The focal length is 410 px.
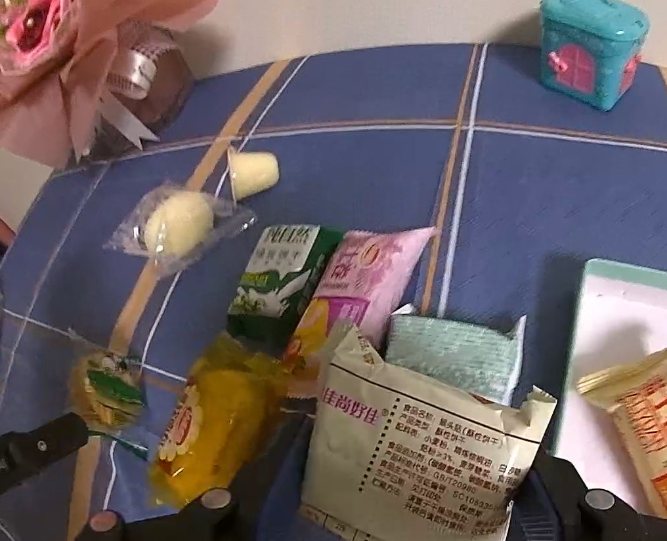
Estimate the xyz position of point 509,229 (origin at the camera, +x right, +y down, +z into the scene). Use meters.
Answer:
(0.106, -0.027, 0.229)

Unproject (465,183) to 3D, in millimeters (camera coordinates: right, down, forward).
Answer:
(86, -60, 258)

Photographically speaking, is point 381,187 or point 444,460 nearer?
point 444,460

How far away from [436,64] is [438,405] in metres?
0.359

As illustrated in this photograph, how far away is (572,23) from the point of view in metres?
0.224

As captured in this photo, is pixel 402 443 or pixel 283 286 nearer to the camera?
pixel 402 443

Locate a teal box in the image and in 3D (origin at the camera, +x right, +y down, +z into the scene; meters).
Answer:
(589, 46), at (0.182, -0.179, 0.228)

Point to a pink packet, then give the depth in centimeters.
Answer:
(363, 286), 19.7 centimeters

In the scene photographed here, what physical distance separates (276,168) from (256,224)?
0.158 ft

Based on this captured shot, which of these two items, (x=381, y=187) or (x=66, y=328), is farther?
(x=66, y=328)

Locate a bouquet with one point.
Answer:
[61,50]

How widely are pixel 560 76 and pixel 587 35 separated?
0.183ft

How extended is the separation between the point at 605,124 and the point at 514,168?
0.337 feet

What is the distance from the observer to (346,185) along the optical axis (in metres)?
0.290

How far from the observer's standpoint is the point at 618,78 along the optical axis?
0.235 metres

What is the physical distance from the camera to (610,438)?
149 mm

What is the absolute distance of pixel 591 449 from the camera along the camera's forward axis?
150mm

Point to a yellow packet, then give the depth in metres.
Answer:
(212, 430), 0.178 metres

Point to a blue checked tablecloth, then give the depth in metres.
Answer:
[593,181], 0.229 metres

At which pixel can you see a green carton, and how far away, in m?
[278, 286], 0.230 m

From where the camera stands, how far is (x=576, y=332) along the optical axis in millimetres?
158

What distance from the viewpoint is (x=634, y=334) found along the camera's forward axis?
0.170 metres

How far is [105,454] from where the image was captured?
0.239 metres
